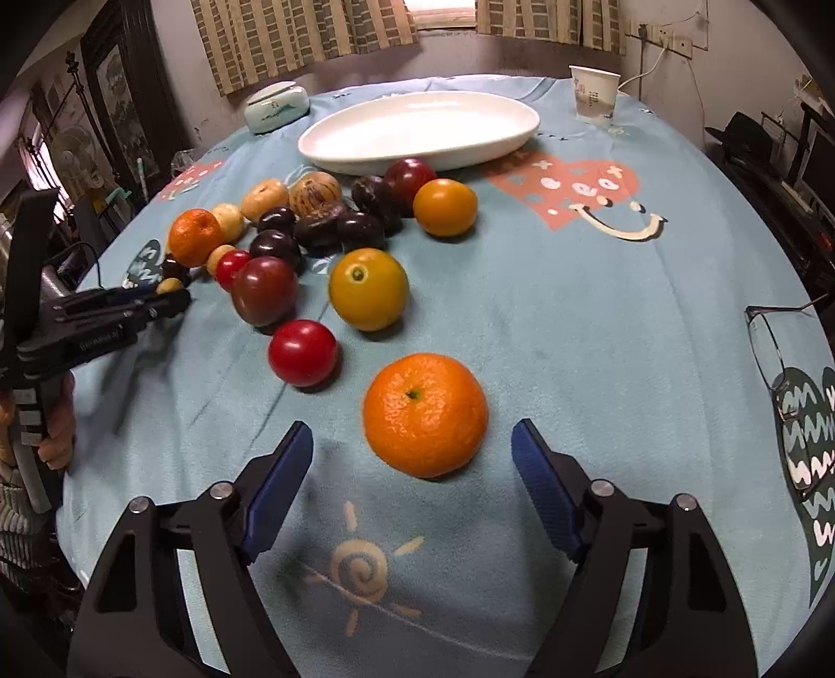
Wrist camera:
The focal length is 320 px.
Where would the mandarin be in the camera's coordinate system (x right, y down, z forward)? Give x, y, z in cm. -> (0.4, 2.3, 9.9)
